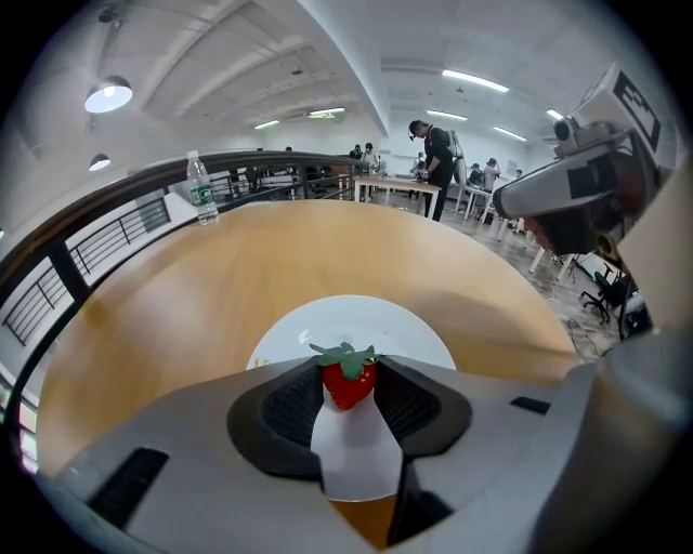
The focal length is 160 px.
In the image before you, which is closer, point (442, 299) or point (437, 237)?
point (442, 299)

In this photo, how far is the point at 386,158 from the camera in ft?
15.672

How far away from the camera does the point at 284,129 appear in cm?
423.7

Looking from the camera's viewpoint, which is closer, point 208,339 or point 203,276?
point 208,339

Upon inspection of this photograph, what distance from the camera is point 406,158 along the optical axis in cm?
464.7

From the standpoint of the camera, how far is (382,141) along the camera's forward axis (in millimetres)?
4415

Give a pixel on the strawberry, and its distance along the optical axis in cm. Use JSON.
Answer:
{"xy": [349, 386], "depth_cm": 8.6}

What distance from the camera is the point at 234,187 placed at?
4.136m

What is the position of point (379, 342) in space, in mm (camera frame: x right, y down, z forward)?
(26, 53, 123)

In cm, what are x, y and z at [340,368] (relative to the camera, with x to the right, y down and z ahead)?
(-0.4, 5.4, 8.9)

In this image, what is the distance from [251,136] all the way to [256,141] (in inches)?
10.47

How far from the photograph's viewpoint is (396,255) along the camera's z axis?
25.2 cm

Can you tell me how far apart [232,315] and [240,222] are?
1.190 feet

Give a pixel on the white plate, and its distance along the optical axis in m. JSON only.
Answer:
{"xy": [357, 316], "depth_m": 0.144}

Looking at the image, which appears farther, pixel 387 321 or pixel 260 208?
pixel 260 208

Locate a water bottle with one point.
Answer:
[200, 186]

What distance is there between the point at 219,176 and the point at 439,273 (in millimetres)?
6634

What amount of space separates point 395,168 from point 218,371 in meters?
6.374

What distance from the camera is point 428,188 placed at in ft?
5.016

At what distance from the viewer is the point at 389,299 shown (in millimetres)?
174
